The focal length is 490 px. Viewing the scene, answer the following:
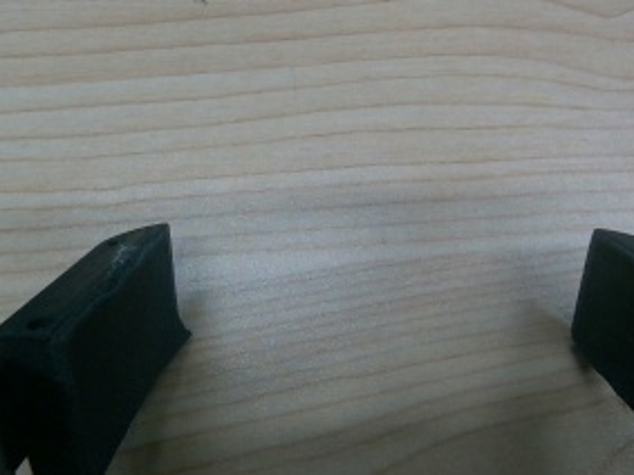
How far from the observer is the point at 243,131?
124mm

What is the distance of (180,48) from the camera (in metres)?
0.137

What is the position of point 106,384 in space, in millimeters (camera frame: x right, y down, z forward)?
(-30, 21, 71)

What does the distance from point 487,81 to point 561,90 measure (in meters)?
0.020

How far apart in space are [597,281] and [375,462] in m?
0.050

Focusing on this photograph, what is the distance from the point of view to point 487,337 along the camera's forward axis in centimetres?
9.9

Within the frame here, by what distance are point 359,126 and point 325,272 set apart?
0.041 meters

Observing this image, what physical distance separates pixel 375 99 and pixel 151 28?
0.225ft

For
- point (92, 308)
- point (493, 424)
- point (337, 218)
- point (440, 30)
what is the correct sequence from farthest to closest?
point (440, 30)
point (337, 218)
point (493, 424)
point (92, 308)

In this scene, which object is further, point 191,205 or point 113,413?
point 191,205

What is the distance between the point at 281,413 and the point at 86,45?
0.375 ft

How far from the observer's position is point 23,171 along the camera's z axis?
120 mm

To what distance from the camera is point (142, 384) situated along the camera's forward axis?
0.263ft

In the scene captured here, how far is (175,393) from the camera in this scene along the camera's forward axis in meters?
0.095

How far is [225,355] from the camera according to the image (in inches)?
3.88

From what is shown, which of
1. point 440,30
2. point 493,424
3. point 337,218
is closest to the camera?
point 493,424

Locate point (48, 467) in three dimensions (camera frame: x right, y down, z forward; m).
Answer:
(-0.037, 0.032, 0.067)

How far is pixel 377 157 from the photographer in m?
0.119

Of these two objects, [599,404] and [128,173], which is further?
[128,173]

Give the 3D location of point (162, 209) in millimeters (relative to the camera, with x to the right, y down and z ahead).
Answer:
(-36, -6, 114)

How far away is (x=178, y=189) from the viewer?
11.6cm

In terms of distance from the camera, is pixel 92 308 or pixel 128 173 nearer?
pixel 92 308
